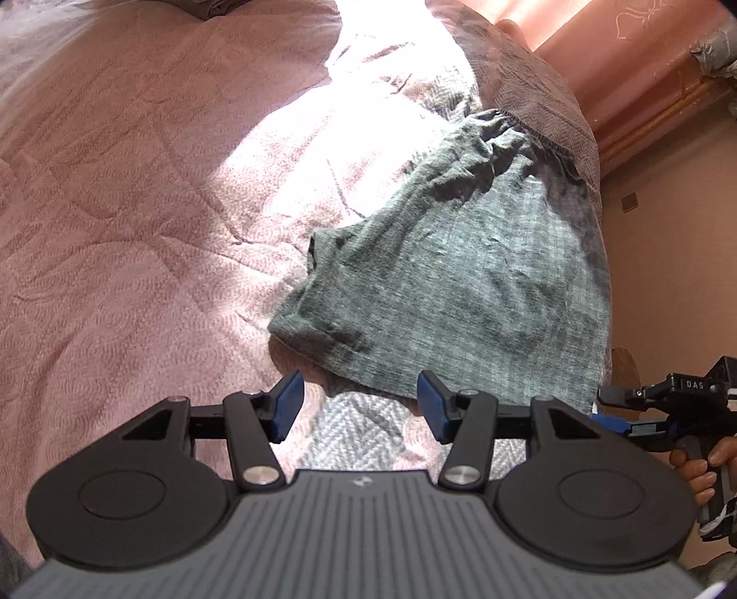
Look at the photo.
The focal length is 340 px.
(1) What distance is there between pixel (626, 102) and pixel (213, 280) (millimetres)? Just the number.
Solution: 1510
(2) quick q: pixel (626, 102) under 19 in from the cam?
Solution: no
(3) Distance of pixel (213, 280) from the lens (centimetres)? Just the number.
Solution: 22.0
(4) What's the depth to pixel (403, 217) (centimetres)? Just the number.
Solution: 27.1
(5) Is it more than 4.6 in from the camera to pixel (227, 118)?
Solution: yes
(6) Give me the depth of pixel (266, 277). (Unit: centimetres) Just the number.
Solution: 23.5
